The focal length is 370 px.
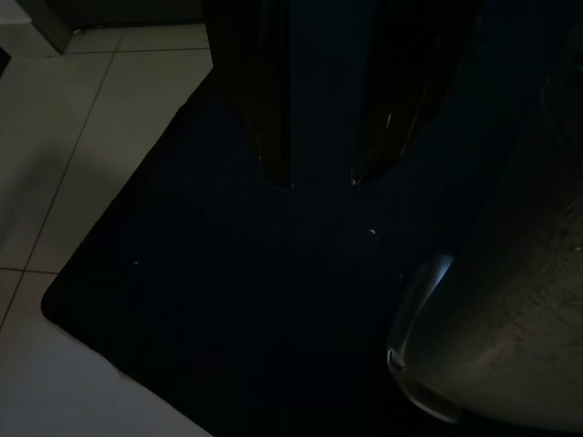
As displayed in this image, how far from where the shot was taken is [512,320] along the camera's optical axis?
9.2 centimetres

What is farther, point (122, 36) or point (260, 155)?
point (122, 36)

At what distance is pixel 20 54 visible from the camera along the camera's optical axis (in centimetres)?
92.0

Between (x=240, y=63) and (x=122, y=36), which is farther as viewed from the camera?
(x=122, y=36)

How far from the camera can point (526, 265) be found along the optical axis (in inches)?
3.30

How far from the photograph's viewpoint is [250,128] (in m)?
0.076

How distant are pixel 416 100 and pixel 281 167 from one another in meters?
0.032

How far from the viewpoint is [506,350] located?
9.9 cm

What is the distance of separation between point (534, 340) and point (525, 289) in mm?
17

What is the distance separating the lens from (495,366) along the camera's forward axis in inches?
4.17

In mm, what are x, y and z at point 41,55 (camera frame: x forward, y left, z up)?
(919, 626, 395)

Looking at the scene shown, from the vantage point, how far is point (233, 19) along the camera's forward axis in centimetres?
6.0

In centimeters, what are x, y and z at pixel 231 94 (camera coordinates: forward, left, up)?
(7.0, 1.1, 2.3)

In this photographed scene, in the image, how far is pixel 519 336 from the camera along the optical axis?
3.65 inches

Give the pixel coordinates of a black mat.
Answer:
(227,299)

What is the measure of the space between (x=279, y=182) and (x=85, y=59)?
1010mm

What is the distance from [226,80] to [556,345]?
0.099 meters
